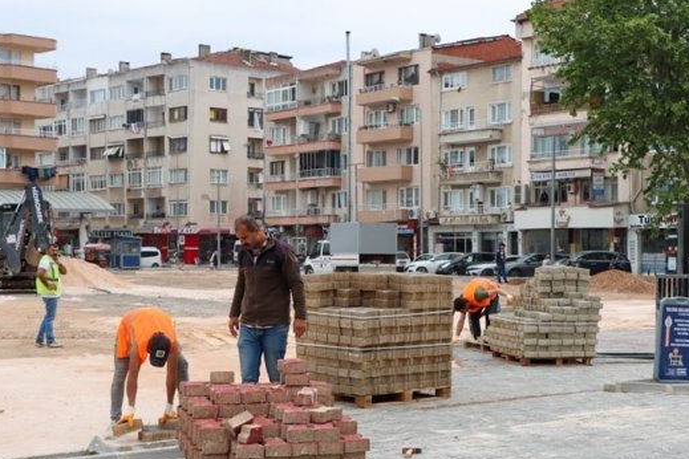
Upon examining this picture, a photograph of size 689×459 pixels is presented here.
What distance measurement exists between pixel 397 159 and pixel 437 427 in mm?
67725

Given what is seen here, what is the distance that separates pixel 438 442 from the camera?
10224 mm

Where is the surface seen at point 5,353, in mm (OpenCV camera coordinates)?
(-5421, 1994, 18216)

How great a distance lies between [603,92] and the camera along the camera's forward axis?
139ft

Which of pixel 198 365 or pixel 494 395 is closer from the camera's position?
pixel 494 395

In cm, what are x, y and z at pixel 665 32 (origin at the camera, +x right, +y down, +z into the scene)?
(1174, -721, 4071)

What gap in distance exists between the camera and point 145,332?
977cm

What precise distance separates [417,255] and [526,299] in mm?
57405

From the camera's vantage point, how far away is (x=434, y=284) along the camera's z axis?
42.3 ft

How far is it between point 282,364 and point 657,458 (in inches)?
130

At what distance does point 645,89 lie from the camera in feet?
135

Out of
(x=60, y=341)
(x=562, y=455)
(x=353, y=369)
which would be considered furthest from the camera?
(x=60, y=341)

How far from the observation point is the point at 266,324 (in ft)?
34.3

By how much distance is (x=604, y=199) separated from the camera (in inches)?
2476

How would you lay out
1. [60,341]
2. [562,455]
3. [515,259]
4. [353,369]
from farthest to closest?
[515,259] > [60,341] > [353,369] > [562,455]

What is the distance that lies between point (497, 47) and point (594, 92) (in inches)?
1357

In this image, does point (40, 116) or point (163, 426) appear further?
point (40, 116)

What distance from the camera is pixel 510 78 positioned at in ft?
231

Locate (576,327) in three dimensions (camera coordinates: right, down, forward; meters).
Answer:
(3.57, 1.50, 17.08)

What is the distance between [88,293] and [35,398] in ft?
81.2

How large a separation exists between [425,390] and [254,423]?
5.44 meters

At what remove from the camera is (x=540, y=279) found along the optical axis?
1748 centimetres

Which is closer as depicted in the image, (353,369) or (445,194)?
(353,369)
